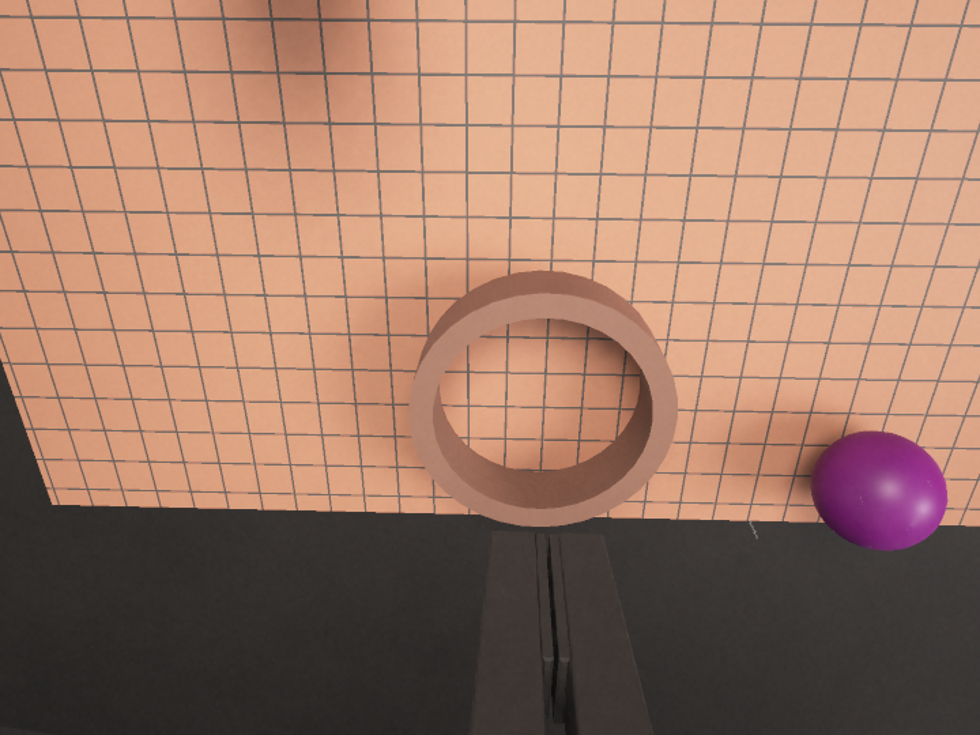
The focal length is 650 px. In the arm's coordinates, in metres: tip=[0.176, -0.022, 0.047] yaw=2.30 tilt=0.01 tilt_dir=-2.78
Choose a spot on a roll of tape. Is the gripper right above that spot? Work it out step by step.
Roll of tape: pixel (562, 485)
Spot straight below the gripper: (528, 343)
Gap right in the image ≈ 0.015 m
Gap up in the image ≈ -0.054 m
Image right, in the arm's axes = (cos(yaw), sin(yaw)) = (cos(2.30), sin(2.30)) = (-0.666, 0.746)
Image up, in the arm's axes = (-sin(yaw), cos(yaw)) = (-0.746, -0.666)
Move = gap right × image right + gap up × image up = 0.015 × (-0.666, 0.746) + (-0.054) × (-0.746, -0.666) = (0.030, 0.047) m
Target = tip + move = (0.176, -0.022) + (0.030, 0.047) = (0.206, 0.025) m
Length of the move = √(0.030² + 0.047²) = 0.056 m
Lined up (within 0.02 m)? 0.056 ≥ 0.02, so no
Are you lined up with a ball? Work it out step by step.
Ball: pixel (878, 490)
Spot straight below the gripper: (528, 343)
Gap right in the image ≈ 0.117 m
Gap up in the image ≈ -0.034 m
Image right, in the arm's axes = (cos(yaw), sin(yaw)) = (cos(2.30), sin(2.30)) = (-0.666, 0.746)
Image up, in the arm's axes = (-sin(yaw), cos(yaw)) = (-0.746, -0.666)
Move = gap right × image right + gap up × image up = 0.117 × (-0.666, 0.746) + (-0.034) × (-0.746, -0.666) = (-0.053, 0.110) m
Target = tip + move = (0.176, -0.022) + (-0.053, 0.110) = (0.123, 0.088) m
Length of the move = √((-0.053)² + 0.110²) = 0.122 m
Lined up (within 0.02 m)? 0.122 ≥ 0.02, so no
